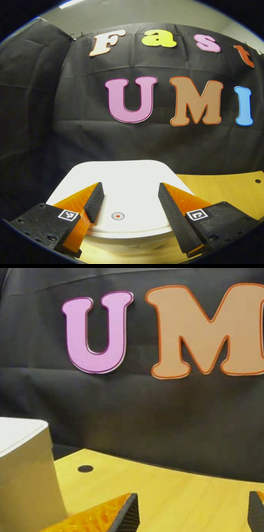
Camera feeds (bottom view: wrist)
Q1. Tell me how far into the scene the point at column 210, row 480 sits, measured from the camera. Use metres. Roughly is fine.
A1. 0.67 m.

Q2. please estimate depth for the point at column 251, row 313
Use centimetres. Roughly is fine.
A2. 63 cm.

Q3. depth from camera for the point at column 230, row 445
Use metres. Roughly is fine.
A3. 0.72 m.

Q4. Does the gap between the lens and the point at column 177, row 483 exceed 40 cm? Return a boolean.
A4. True

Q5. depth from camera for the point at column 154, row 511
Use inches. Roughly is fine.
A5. 21 in.

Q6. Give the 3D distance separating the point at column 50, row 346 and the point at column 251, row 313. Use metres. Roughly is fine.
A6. 0.76 m.

